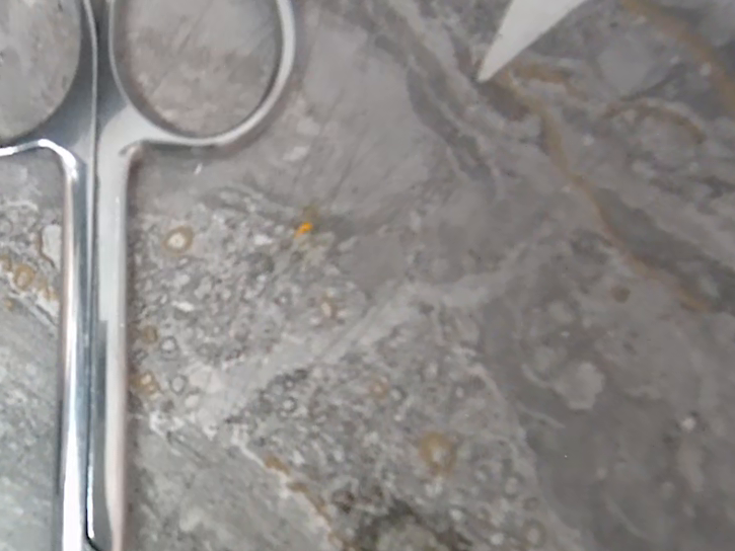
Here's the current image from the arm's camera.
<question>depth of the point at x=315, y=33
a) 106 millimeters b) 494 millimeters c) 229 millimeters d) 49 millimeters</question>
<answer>a</answer>
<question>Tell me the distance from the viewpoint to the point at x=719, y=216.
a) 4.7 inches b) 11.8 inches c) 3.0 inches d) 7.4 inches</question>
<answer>a</answer>
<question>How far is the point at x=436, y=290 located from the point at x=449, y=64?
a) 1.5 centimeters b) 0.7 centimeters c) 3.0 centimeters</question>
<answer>c</answer>
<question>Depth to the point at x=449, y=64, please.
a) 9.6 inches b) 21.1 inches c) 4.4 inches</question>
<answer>c</answer>
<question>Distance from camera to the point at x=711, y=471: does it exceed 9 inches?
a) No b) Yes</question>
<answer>a</answer>
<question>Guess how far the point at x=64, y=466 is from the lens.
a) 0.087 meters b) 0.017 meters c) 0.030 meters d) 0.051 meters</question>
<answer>a</answer>
